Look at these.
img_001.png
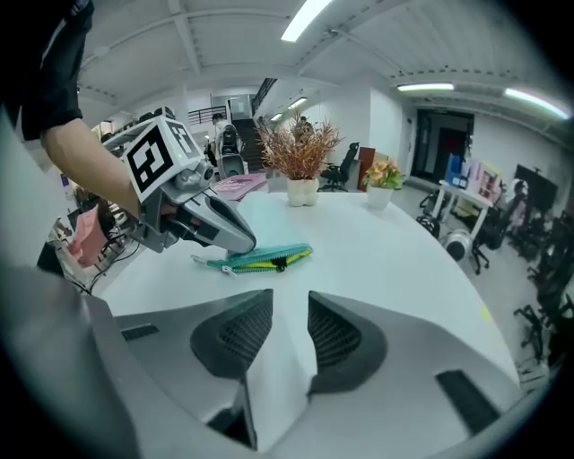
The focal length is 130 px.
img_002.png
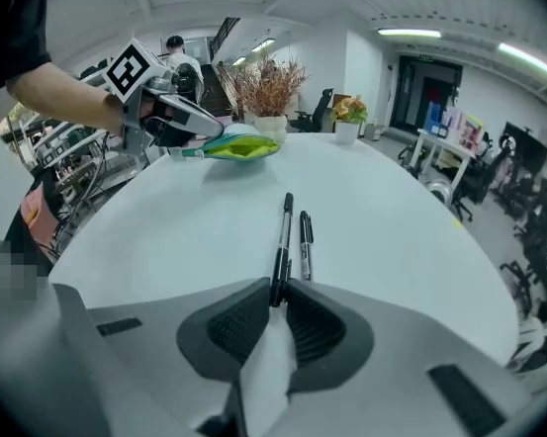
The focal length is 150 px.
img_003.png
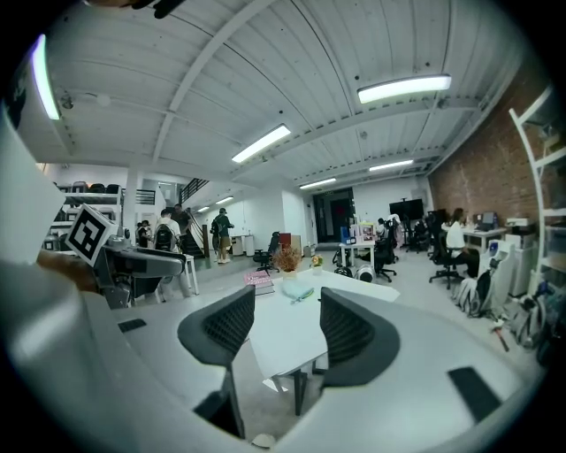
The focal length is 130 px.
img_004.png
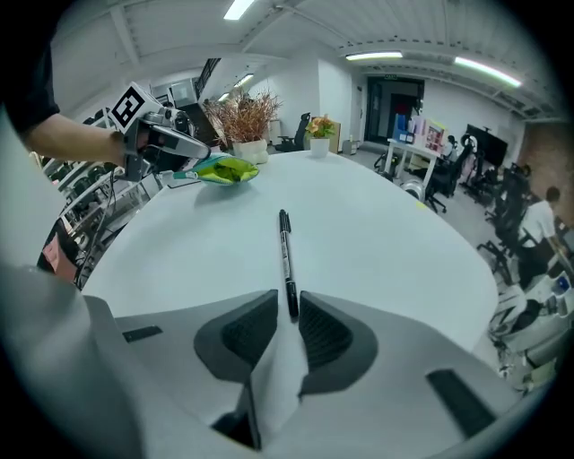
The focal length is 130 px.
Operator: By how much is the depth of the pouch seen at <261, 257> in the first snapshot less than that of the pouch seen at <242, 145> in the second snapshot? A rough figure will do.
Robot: 4 cm
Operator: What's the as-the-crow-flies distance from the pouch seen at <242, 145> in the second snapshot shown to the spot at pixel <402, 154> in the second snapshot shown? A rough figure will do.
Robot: ~327 cm
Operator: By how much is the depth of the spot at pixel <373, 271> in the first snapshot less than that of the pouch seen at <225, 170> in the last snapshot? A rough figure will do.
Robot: 6 cm
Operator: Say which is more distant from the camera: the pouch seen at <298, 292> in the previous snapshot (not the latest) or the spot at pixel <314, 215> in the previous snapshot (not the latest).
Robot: the spot at pixel <314, 215> in the previous snapshot (not the latest)
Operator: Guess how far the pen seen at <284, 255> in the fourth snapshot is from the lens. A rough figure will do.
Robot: ~14 cm
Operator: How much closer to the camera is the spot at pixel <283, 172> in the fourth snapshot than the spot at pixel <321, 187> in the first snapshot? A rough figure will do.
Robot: 263 cm
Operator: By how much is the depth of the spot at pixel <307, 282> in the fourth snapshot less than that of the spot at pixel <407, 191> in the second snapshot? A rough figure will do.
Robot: 9 cm
